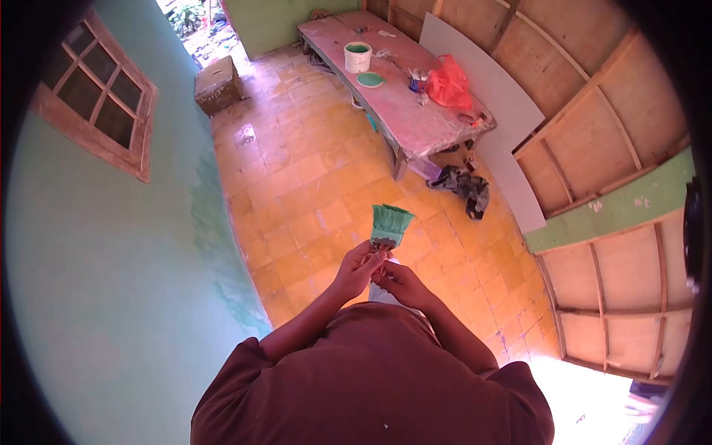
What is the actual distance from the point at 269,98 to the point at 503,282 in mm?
2568

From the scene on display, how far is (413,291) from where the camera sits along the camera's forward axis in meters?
0.413

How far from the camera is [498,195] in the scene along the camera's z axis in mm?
1562

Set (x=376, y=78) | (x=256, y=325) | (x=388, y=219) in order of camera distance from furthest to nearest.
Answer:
(x=376, y=78) → (x=256, y=325) → (x=388, y=219)

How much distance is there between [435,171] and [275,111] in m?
1.452

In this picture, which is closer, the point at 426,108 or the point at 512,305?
the point at 426,108

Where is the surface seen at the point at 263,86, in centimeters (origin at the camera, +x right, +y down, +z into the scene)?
(-93.1, -151.1, 184.3)

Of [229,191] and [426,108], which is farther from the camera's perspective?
[229,191]

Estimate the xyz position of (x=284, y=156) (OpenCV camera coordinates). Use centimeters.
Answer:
(-54.2, -60.4, 165.3)

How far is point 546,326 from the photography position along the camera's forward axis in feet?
4.371

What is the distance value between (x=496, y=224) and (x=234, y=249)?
6.321ft

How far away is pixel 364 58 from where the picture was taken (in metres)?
1.158

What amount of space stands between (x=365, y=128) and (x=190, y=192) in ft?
4.401

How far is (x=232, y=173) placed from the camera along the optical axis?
1.642 m

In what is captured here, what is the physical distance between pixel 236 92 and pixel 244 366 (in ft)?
7.308

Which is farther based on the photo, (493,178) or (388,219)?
(493,178)

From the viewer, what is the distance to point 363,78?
1.288 m

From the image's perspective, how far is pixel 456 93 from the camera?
1.208 metres

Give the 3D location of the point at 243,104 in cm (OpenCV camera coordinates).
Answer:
(-107.8, -126.7, 177.7)

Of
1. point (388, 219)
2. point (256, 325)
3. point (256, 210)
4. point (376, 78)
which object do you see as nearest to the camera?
point (388, 219)

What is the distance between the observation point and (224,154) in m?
1.677

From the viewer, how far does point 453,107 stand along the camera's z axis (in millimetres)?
1235

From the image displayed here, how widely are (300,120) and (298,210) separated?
81.6 centimetres
